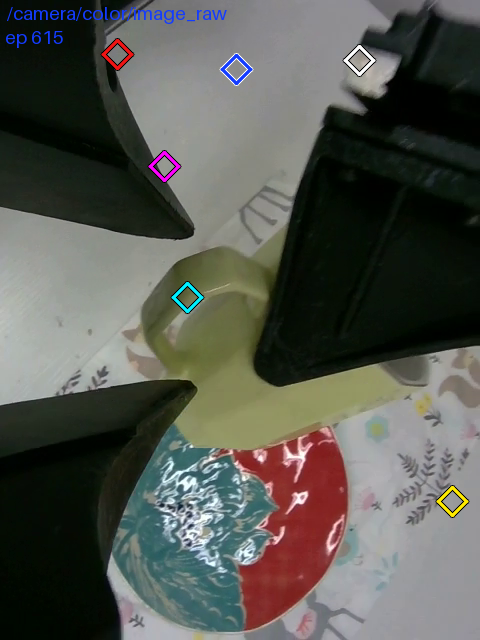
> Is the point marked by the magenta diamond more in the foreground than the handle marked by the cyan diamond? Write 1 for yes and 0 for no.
0
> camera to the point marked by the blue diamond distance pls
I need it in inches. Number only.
17.0
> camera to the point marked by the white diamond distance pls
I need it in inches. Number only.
2.9
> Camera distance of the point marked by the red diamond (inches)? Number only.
16.0
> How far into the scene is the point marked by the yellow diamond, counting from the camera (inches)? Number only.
15.7
